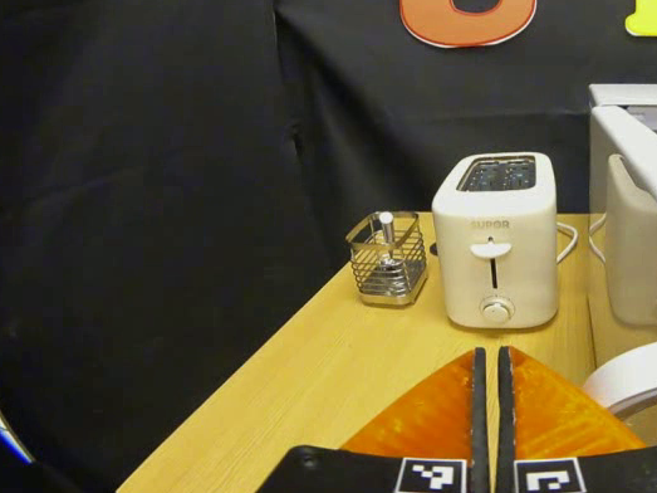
Operator: From the camera's point of view, which is nearer: the spot at pixel (594, 357) or the spot at pixel (406, 343)?
Robot: The spot at pixel (594, 357)
Operator: From the camera's point of view, which is nearer: the white toaster near (495, 239) or the spot at pixel (403, 43)?
Robot: The white toaster near (495, 239)
Operator: From the camera's point of view, which is nearer: the spot at pixel (190, 50) or the spot at pixel (328, 337)?
Robot: The spot at pixel (328, 337)
Operator: From the white toaster near (495, 239), how far is the spot at pixel (594, 357)?
Robot: Roughly 16.2 cm
Operator: Give the depth of the spot at pixel (181, 179) relative to the camera.
Robot: Roughly 72.6 cm
Operator: What distance separates the spot at pixel (236, 96) from the camera?
Robot: Roughly 73.9 cm
Operator: What distance is there between the spot at pixel (181, 179) and the spot at pixel (236, 96)?
Robot: Roughly 20.7 cm
